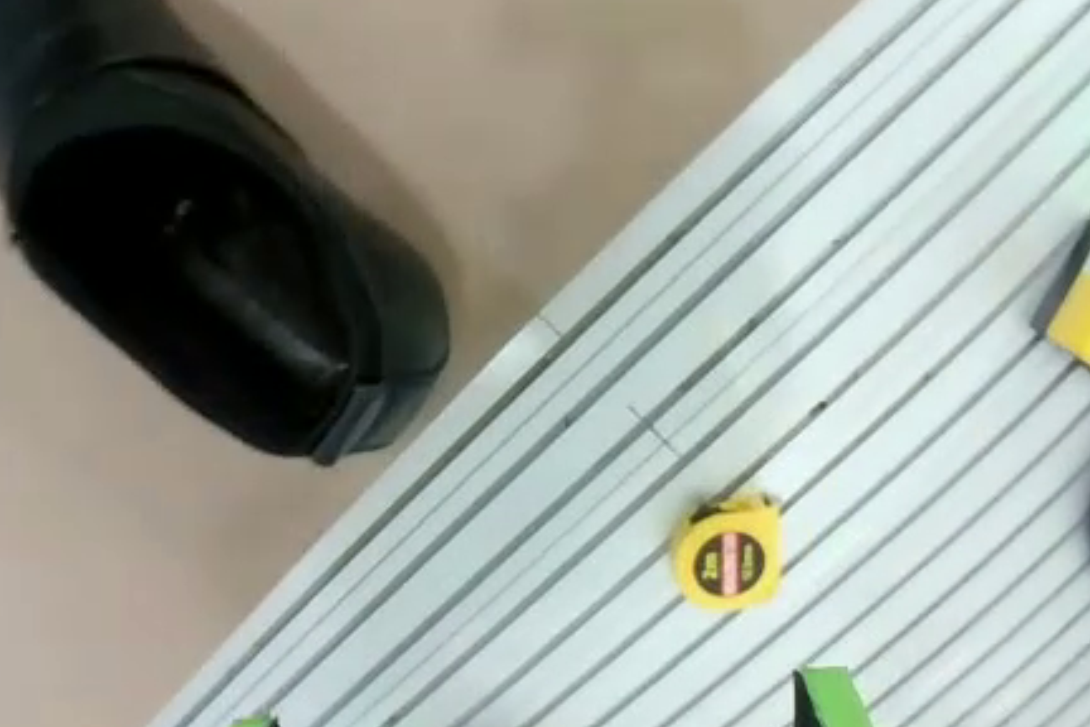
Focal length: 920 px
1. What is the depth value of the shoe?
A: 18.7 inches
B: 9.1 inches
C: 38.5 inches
B
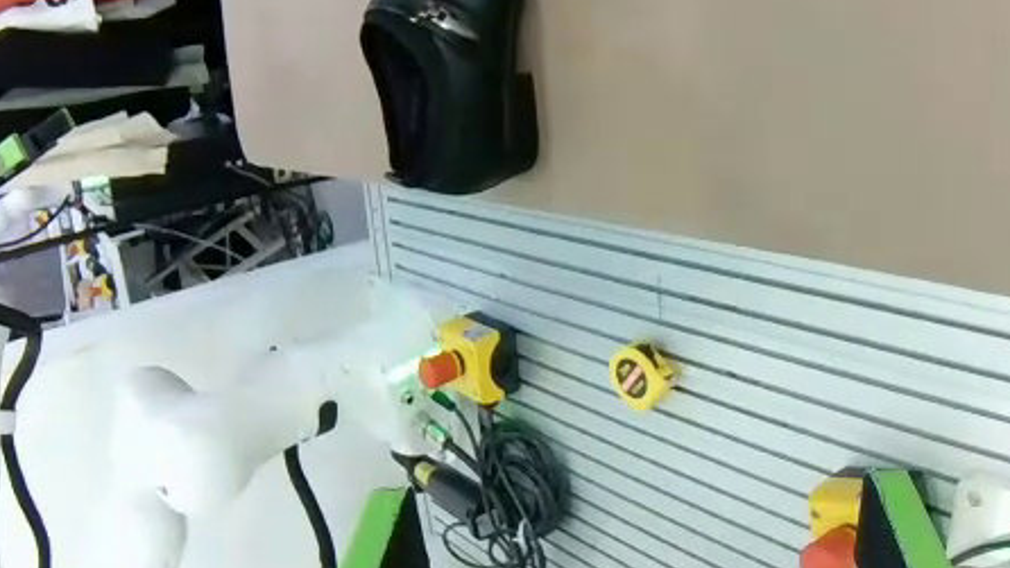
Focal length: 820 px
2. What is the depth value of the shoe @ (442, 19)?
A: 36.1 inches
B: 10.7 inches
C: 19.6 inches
C
